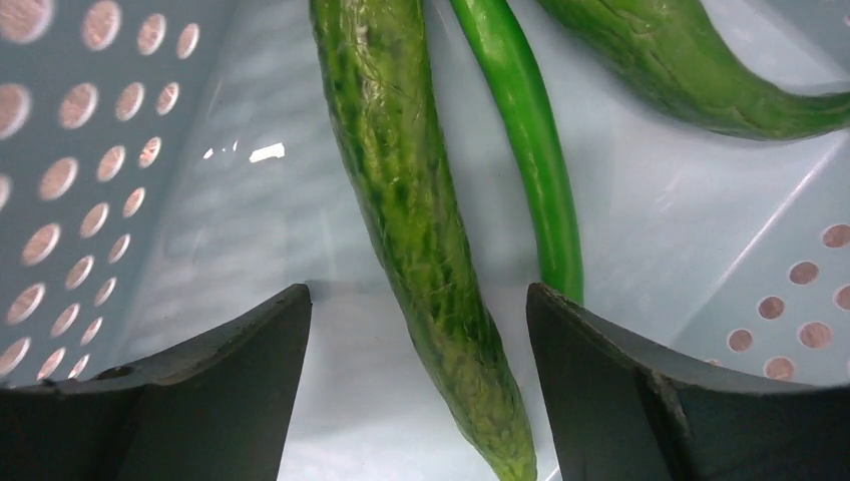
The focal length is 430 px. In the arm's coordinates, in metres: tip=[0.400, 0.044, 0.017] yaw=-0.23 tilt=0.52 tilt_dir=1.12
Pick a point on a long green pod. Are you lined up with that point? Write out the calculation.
Long green pod: pixel (660, 44)
Going straight down, the gripper lands at: (418, 290)
Gap right in the picture ~ 0.061 m
Gap up in the picture ~ 0.077 m
Picture right, in the arm's axes = (cos(yaw), sin(yaw)) = (cos(-0.23), sin(-0.23)) = (0.974, -0.228)
Picture up, in the arm's axes = (-sin(yaw), cos(yaw)) = (0.228, 0.974)
Move = gap right * picture right + gap up * picture up = 0.061 * (0.974, -0.228) + 0.077 * (0.228, 0.974) = (0.077, 0.061) m
Goal = tip + move = (0.400, 0.044) + (0.077, 0.061) = (0.477, 0.105) m
Length of the move = sqrt(0.077**2 + 0.061**2) = 0.098 m
Lined up (within 0.02 m)? 0.098 >= 0.02, so no
